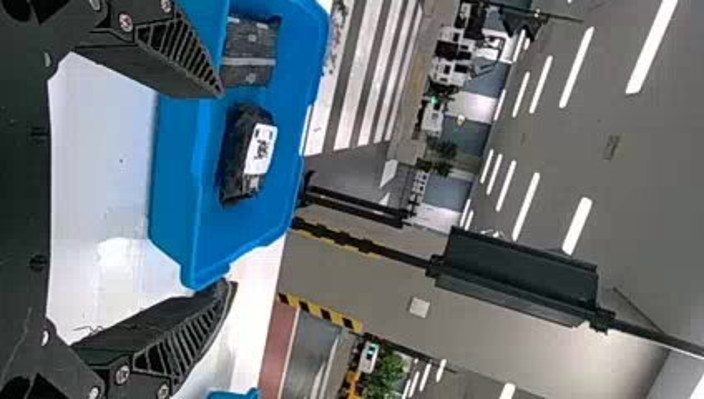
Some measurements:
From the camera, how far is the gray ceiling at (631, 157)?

Around 11.3ft.

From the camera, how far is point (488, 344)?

Around 8.4ft.

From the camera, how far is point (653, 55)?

Around 11.9ft.

